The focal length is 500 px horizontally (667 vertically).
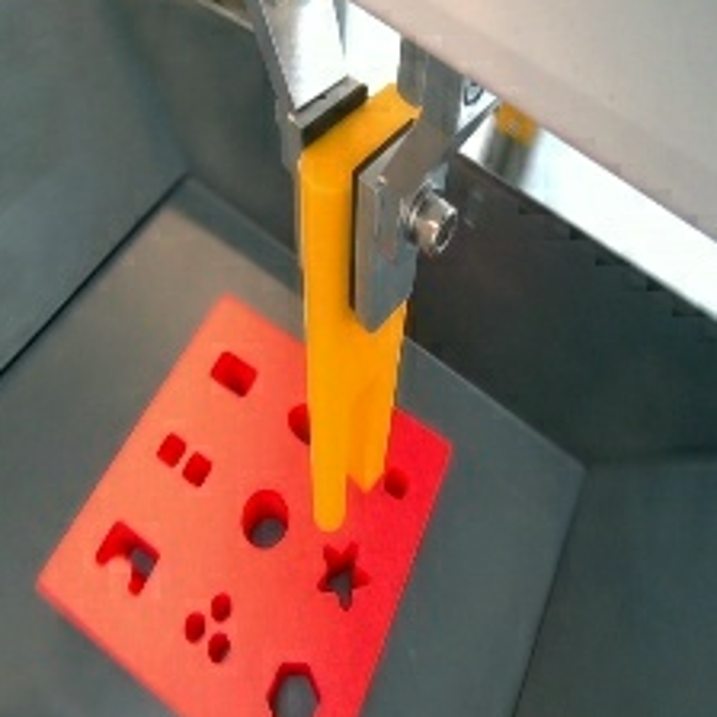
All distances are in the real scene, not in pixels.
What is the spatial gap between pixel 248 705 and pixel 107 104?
46.6 cm

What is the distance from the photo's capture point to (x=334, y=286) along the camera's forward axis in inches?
5.64

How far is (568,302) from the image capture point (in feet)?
1.380

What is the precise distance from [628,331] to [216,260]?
1.287 ft

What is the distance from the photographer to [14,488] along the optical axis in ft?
1.342

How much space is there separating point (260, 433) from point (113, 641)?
15.2cm

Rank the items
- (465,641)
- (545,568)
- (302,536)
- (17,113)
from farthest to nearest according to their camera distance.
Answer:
(17,113) → (545,568) → (465,641) → (302,536)

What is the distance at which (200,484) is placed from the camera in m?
0.398

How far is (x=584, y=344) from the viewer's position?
42.9 cm

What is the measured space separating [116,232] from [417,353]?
0.332 metres

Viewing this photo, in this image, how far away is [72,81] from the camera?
0.495 m

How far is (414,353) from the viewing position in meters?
0.508

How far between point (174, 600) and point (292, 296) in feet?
0.849

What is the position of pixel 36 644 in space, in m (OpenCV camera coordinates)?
(-0.246, 0.165, 0.364)

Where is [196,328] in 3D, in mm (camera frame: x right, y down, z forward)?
(-162, -23, 493)

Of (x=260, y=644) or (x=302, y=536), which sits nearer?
(x=260, y=644)

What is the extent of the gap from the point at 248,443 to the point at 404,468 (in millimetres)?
127

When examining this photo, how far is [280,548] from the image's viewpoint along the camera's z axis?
36.5cm

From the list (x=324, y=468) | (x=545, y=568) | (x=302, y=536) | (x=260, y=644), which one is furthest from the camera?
(x=545, y=568)

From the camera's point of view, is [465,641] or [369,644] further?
[465,641]

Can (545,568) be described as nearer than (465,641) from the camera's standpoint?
No

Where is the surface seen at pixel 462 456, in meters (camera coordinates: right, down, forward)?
(0.096, 0.068, 0.468)

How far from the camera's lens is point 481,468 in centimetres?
46.5
